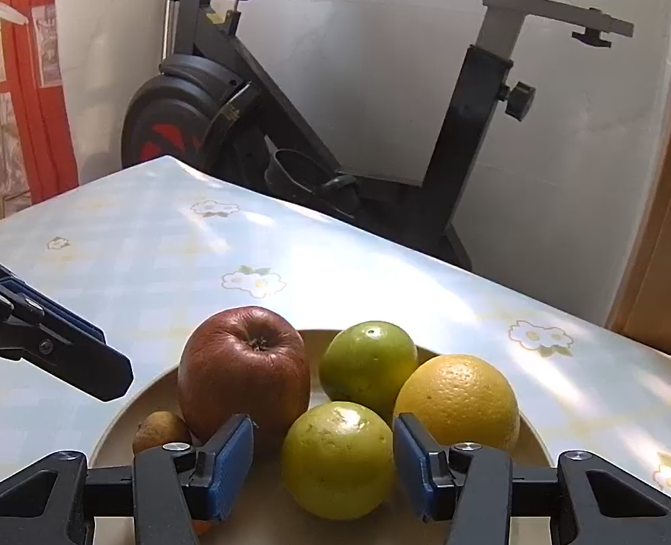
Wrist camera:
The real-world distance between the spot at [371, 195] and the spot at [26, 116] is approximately 59.5 cm.
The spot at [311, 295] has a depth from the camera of 34.0 cm.
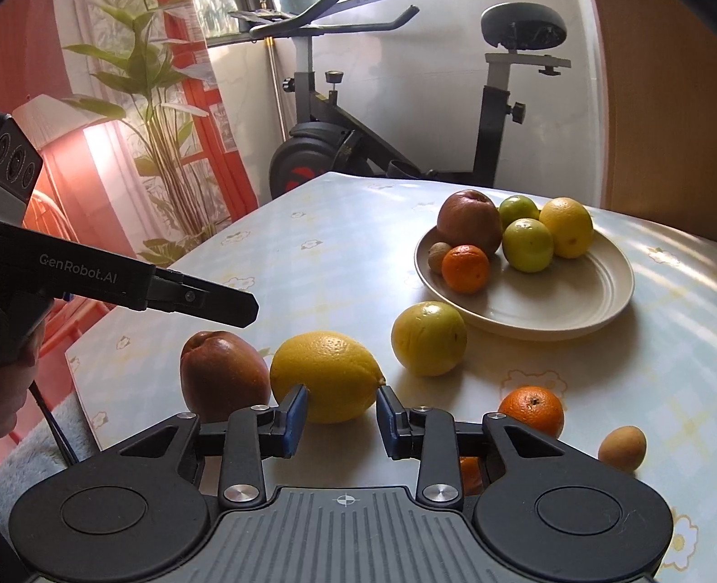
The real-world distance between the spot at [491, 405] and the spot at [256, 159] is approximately 131.0 cm.
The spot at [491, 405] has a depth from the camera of 18.4 cm.
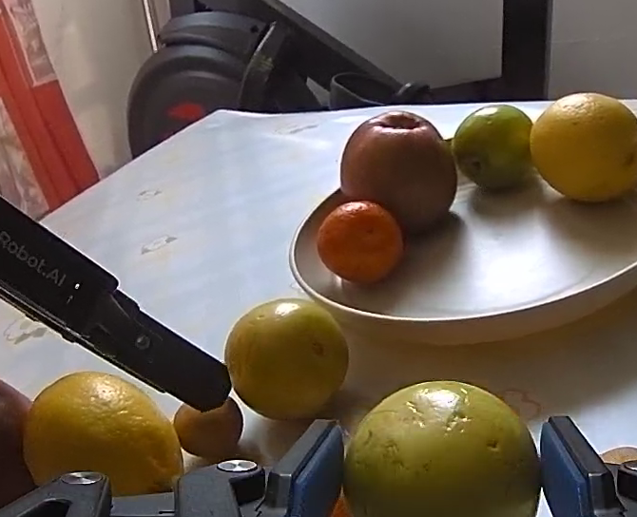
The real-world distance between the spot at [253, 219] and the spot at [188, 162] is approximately 18.5 cm.
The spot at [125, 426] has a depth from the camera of 23.6 cm.
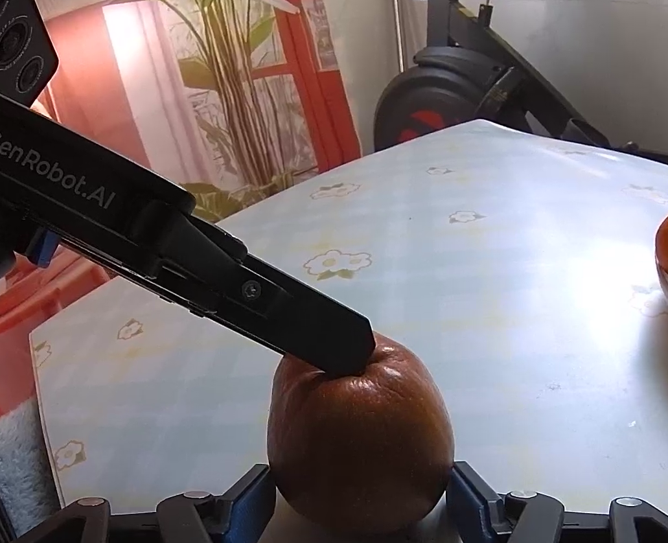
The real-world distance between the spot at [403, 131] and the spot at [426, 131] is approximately 7.4 cm.
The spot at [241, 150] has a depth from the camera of 78.6 cm.
